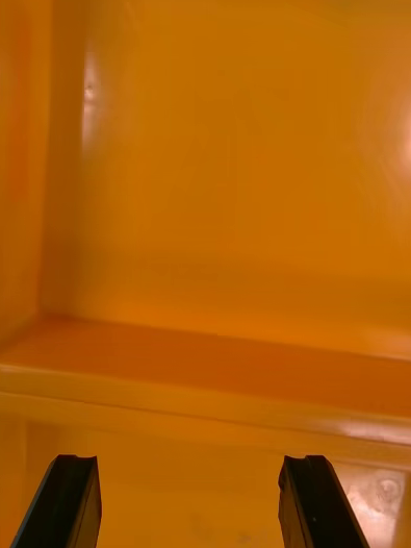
Measure the straight-line distance from the bare yellow bin at pixel (243, 175) to the spot at (348, 13). Answer: ~0.104 m
Guess how far the bare yellow bin at pixel (243, 175) is from the lens. Answer: ~0.245 m
Who's farther from the camera here, the spot at (153, 498) or the spot at (276, 4)? Answer: the spot at (153, 498)
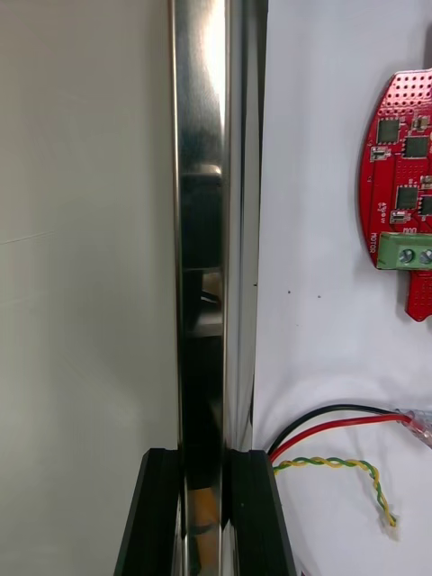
Measure the straight-line distance from the circuit board at pixel (401, 193) to the spot at (121, 54). Answer: ~0.085 m
Guess how far the circuit board at pixel (401, 193) is from the lens. Answer: ~0.099 m
Who's farther from the camera here, the spot at (301, 76) or the spot at (387, 370)? Answer: the spot at (387, 370)
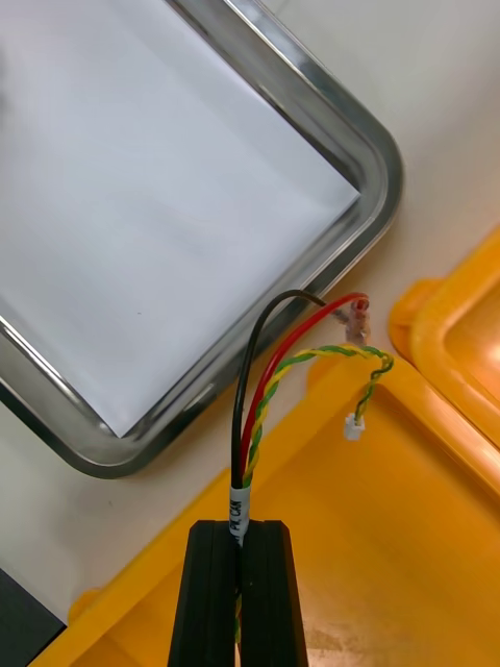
Measure the straight-line distance from the spot at (184, 219) to the metal tray at pixel (367, 146). Answer: ~0.109 m
Guess how far the spot at (386, 170) is from the lens. Answer: ~0.205 m
Who's farther from the camera here, the metal tray at pixel (367, 146) or the spot at (64, 369)? Answer: the spot at (64, 369)
